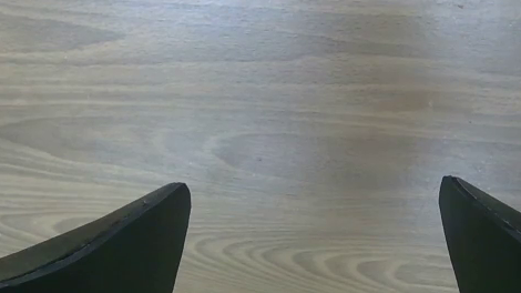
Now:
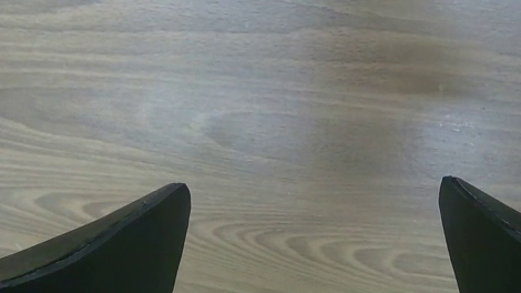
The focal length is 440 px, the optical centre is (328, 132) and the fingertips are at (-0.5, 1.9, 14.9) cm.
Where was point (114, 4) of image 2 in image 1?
[136, 40]
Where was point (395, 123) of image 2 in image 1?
[390, 139]
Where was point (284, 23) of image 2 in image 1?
[287, 51]
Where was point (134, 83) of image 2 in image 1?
[151, 110]
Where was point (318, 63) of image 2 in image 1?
[319, 86]
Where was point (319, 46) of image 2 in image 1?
[320, 70]
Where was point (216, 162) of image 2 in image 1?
[226, 182]
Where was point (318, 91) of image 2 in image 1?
[320, 111]
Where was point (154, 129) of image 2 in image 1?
[169, 152]
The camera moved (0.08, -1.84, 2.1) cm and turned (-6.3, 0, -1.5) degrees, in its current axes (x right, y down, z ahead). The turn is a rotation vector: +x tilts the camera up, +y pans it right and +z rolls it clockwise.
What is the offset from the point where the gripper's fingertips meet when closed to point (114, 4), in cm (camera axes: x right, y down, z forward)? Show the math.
In image 1: (136, 40)
Lens distortion: small
With the camera's turn undone = (136, 40) rotated by (6.3, 0, 1.5) degrees = (133, -17)
Disparity in y = -17 − 4 = -21 px
Pixels from centre = -17 − 132 = -149 px
Depth = (focal length × move down − pixels from centre × move ahead) ÷ disparity = (440 × (-1.84) − (-149) × 2.1) ÷ (-21) = (-809.6 − (-312.9)) ÷ (-21) = -496.7 ÷ (-21) = 23.7 cm
Right of the camera = (x − centre x) × depth ÷ focal length = (114 − 328) × 23.7 ÷ 440 = -11.5 cm
Down from the camera = (y − centre y) × depth ÷ focal length = (4 − 132) × 23.7 ÷ 440 = -6.9 cm
From the fingertips = (right, down, depth) − fingertips = (-11.5, -6.9, 23.7) − (-0.5, 1.9, 14.9) = (-11.0, -8.8, 8.8) cm
Between the fingers? no
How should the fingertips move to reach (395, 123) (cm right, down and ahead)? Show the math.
In image 1: (390, 139)
Lens distortion: small
With the camera's turn undone = (390, 139) rotated by (6.3, 0, 1.5) degrees = (391, 92)
Disparity in y = 92 − 123 = -31 px
Pixels from centre = 92 − 132 = -40 px
Depth = (focal length × move down − pixels from centre × move ahead) ÷ disparity = (440 × (-1.84) − (-40) × 2.1) ÷ (-31) = (-809.6 − (-84)) ÷ (-31) = -725.6 ÷ (-31) = 23.4 cm
Right of the camera = (x − centre x) × depth ÷ focal length = (395 − 328) × 23.4 ÷ 440 = 3.6 cm
Down from the camera = (y − centre y) × depth ÷ focal length = (123 − 132) × 23.4 ÷ 440 = -0.5 cm
From the fingertips = (right, down, depth) − fingertips = (3.6, -0.5, 23.4) − (-0.5, 1.9, 14.9) = (4.1, -2.4, 8.5) cm
Between the fingers? no
